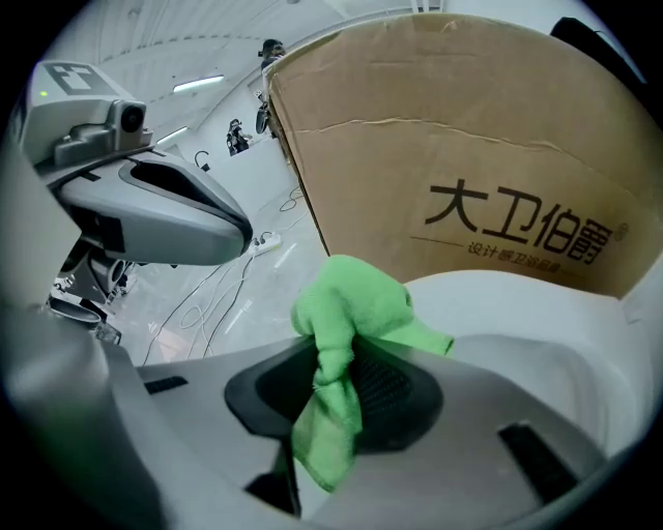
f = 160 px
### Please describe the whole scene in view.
A green cloth is held in front of a white, basin-like fixture, with a large brown cardboard box bearing Chinese characters standing behind it. To the left is a piece of white and grey robotic equipment fitted with a camera. Cables lie across the shiny floor of a bright room in the background.

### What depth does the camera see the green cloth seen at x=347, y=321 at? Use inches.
Approximately 4.1in.

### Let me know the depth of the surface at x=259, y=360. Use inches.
Roughly 2.6in from the viewpoint.

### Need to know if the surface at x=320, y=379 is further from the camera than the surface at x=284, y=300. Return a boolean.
False

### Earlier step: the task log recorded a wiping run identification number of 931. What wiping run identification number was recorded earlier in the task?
The number was 931.

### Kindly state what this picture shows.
The picture shows a wide-angle view from a robot's gripper with a green cloth, a white fixture and a large cardboard box in a bright indoor space.

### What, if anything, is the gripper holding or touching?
The gripper is holding a green cloth.

